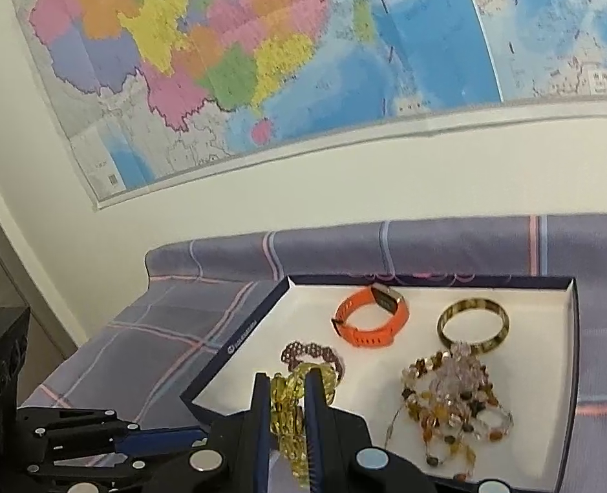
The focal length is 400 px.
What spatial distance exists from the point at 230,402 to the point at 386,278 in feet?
0.607

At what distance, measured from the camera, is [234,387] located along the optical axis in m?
0.343

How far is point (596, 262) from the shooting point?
30.2 centimetres

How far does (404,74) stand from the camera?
34.7 cm

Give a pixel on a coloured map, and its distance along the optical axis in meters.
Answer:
[315, 8], 0.350 meters

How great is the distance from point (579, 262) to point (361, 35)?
300 millimetres

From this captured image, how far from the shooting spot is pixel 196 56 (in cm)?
45.1

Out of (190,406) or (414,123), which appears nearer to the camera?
(190,406)

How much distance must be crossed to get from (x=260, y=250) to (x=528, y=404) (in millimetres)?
395

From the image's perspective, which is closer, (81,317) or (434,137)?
(434,137)

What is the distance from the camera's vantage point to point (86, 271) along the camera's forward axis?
3.388 feet

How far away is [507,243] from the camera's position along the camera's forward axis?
353 mm

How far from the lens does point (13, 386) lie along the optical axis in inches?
6.40

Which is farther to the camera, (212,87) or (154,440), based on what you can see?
(212,87)

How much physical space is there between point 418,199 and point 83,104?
23.84 inches

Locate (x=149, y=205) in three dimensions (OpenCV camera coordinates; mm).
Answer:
(-277, -78, 679)

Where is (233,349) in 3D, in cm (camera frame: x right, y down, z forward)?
(-6.7, 9.9, 36.9)

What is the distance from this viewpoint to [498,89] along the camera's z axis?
1.014 feet

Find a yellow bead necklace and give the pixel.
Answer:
[289,421]
